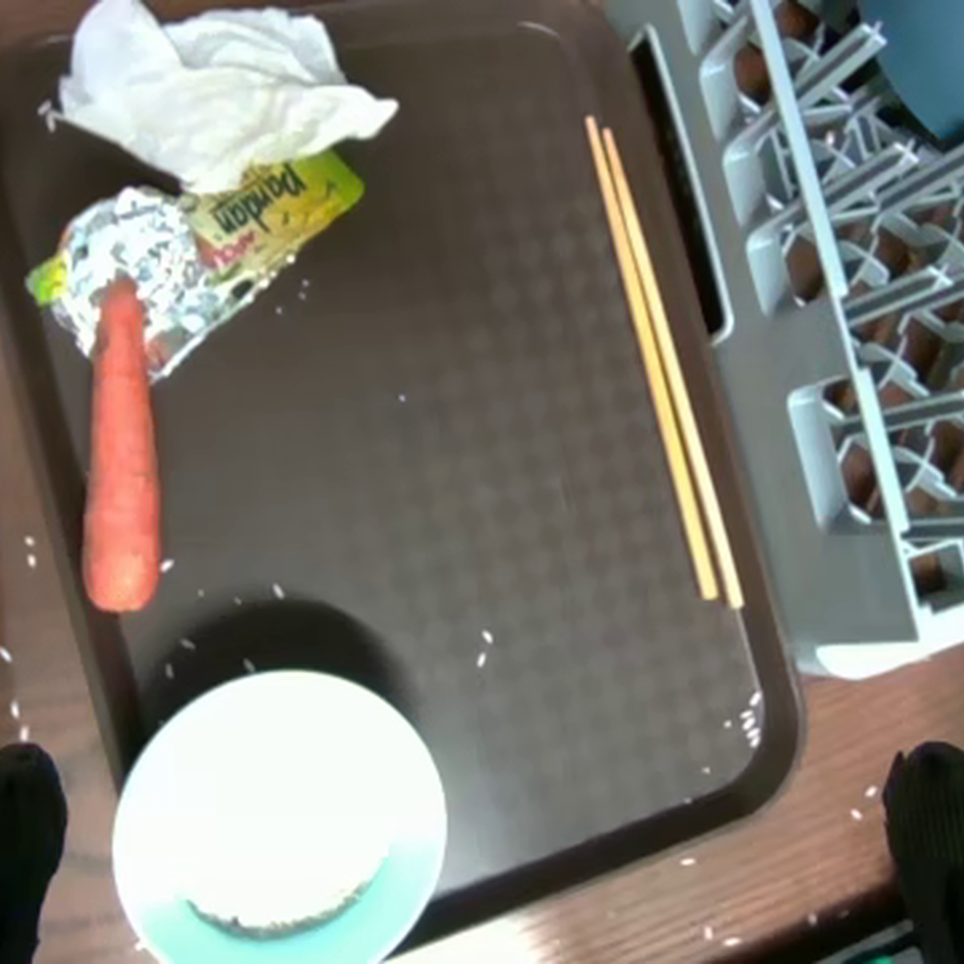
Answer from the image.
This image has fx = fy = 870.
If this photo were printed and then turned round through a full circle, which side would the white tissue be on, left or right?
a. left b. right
a
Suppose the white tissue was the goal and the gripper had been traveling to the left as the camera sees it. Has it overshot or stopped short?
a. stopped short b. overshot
a
